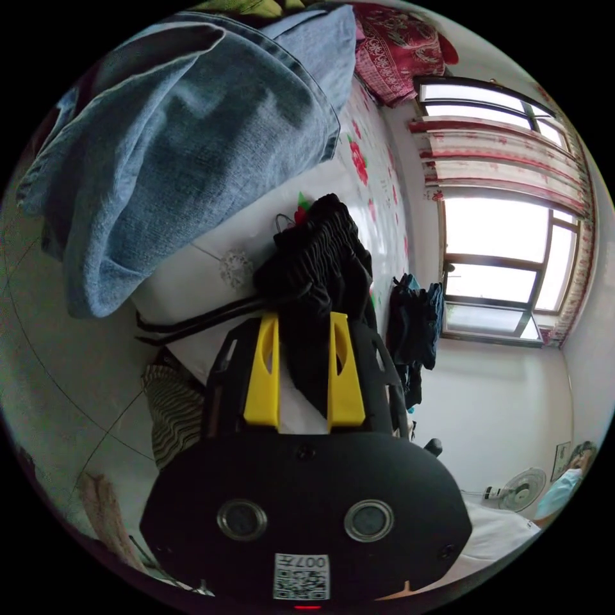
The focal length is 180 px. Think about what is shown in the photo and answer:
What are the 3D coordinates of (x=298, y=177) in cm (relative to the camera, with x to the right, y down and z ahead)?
(-1.5, -20.4, 22.7)

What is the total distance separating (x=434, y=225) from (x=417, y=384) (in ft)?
5.513

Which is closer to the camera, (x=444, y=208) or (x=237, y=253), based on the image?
(x=237, y=253)

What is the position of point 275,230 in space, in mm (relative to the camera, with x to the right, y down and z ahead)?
(-39, -98, 199)

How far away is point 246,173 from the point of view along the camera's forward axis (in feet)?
0.337

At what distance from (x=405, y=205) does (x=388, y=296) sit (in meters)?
1.375

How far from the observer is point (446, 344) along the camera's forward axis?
2.041 meters

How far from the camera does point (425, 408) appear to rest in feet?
5.348

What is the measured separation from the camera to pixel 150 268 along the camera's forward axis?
0.093m

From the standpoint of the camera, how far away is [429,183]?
1.294 metres

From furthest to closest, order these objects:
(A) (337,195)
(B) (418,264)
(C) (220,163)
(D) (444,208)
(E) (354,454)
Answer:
(B) (418,264)
(D) (444,208)
(A) (337,195)
(C) (220,163)
(E) (354,454)

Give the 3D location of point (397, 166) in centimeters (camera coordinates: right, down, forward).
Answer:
(86.9, -143.9, 128.3)

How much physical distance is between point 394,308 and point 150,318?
95.5 centimetres

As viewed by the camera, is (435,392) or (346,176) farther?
(435,392)

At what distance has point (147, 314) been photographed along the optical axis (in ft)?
0.392

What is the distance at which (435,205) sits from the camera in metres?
1.421

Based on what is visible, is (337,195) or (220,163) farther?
(337,195)

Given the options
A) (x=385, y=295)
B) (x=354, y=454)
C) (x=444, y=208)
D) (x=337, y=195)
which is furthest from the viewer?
(x=444, y=208)

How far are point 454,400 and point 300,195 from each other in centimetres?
242.8

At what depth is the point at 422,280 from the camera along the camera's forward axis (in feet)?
6.696

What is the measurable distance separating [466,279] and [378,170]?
7.325 ft

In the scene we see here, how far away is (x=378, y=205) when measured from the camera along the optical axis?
0.637m

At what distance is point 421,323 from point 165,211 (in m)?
0.985
